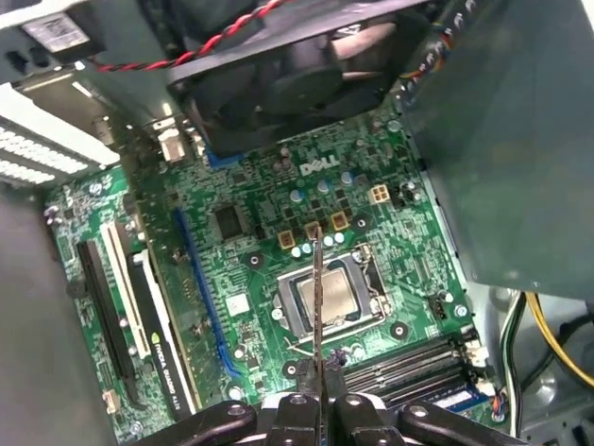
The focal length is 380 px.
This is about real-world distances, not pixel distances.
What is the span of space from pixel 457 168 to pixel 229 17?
164 millimetres

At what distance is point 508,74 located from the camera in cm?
15.8

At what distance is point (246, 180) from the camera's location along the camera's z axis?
0.252 m

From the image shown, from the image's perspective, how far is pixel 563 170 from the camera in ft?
0.477

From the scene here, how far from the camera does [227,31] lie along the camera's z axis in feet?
0.343

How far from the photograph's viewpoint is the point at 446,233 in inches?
10.20

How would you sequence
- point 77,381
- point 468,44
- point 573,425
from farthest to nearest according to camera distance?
point 573,425, point 77,381, point 468,44

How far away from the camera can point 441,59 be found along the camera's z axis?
199 millimetres

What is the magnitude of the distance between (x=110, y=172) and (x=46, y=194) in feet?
0.144

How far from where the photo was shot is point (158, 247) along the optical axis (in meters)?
0.182

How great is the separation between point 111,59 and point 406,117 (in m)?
0.203

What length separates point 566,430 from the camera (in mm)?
250

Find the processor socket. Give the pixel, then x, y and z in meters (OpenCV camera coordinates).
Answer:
(330,300), at (0.021, 0.050, 0.240)

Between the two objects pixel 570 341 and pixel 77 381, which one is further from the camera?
pixel 570 341

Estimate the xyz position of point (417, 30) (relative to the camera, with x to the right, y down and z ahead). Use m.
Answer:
(0.044, -0.069, 0.135)

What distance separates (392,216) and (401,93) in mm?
88

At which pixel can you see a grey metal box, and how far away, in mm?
(523, 138), 161 mm

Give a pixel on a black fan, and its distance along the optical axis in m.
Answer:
(306, 62), 0.139 m

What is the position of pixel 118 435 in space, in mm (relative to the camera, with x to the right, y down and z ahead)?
(-114, 136, 234)

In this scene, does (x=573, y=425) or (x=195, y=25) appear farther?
(x=573, y=425)
